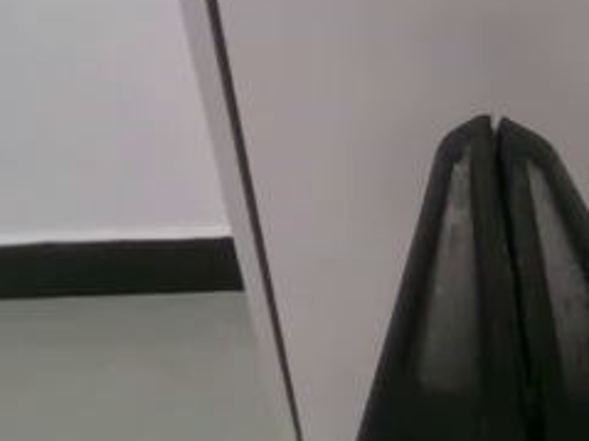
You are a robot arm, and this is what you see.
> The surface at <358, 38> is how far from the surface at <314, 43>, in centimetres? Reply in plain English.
The 3D distance between the surface at <314, 43> and the surface at <358, 38> comes to 1.7 centimeters.
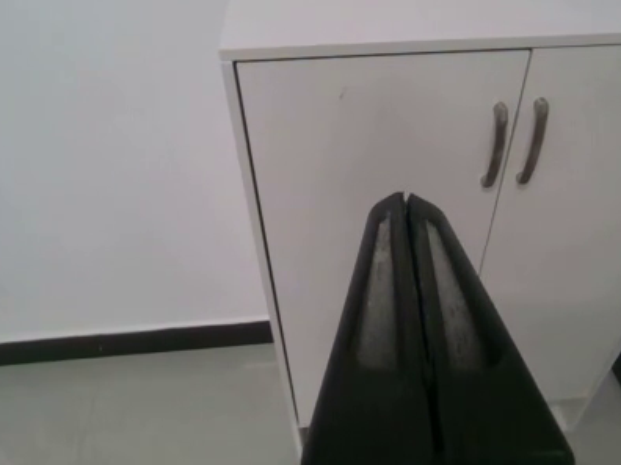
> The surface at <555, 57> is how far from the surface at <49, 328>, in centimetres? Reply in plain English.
The 3D distance between the surface at <49, 328> and the surface at <555, 57> comes to 110.9 centimeters.
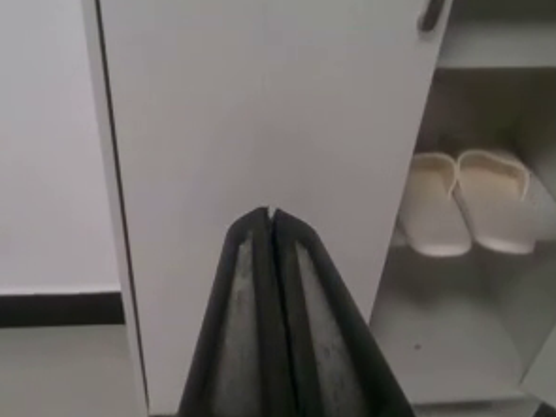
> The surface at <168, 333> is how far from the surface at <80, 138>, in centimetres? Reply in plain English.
The 3D distance between the surface at <80, 138> and the surface at <168, 333> comes to 33.2 centimeters.
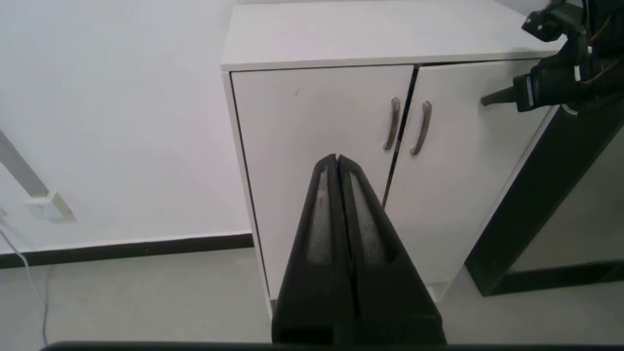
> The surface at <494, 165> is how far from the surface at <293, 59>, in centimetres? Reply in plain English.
The 3D distance between the surface at <293, 59> and the surface at <494, 165> comes to 45.8 centimeters.
